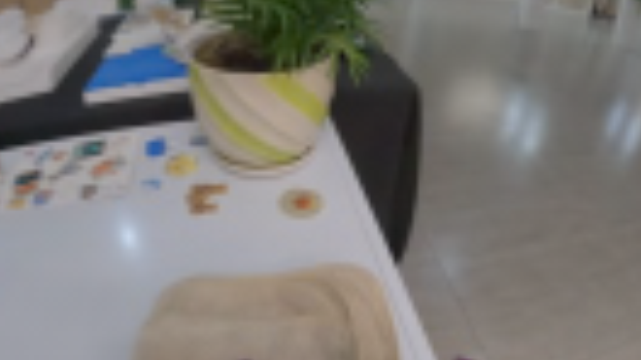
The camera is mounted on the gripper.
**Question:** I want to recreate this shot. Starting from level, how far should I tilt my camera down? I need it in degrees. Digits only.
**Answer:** 37

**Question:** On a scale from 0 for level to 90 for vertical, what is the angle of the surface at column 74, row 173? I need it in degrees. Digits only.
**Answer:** 0

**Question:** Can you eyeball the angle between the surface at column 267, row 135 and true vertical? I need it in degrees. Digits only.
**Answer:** 11

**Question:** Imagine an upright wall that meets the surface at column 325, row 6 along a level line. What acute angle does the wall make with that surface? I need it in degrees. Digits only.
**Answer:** 10

